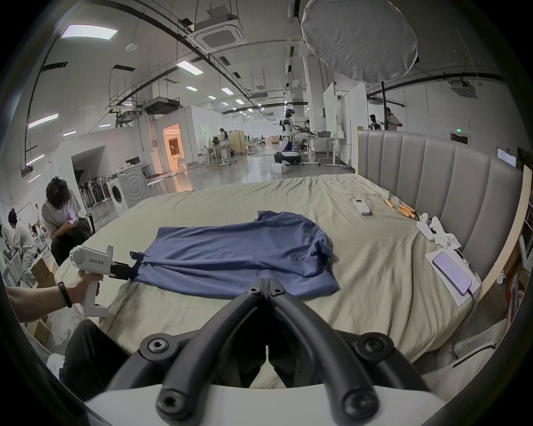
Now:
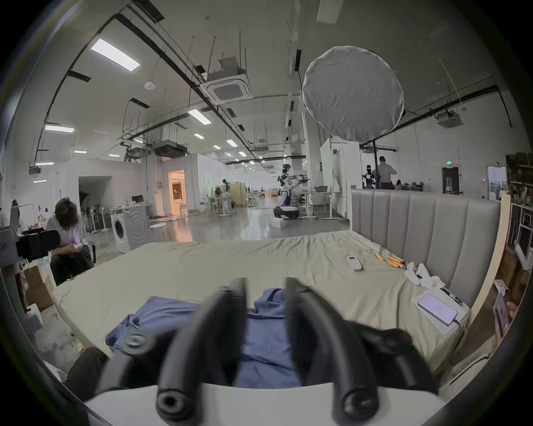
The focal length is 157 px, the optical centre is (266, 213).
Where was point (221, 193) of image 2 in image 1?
[219, 142]
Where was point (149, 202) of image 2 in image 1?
[146, 162]
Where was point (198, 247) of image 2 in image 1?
[192, 195]
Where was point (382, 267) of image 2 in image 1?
[393, 214]
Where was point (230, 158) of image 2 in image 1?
[227, 107]
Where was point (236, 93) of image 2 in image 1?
[228, 38]
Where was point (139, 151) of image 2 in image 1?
[129, 114]
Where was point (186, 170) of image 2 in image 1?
[180, 124]
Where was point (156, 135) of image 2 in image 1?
[146, 94]
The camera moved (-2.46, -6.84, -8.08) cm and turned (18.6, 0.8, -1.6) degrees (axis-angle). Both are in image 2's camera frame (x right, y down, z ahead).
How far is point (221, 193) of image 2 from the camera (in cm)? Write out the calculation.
Match in image 1: (219, 142)
Lens distortion: too large to triangulate
Estimated depth ≈ 693.7 cm
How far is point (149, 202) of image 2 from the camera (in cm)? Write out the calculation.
Match in image 1: (146, 162)
Lens distortion: too large to triangulate
Estimated depth ≈ 645.1 cm
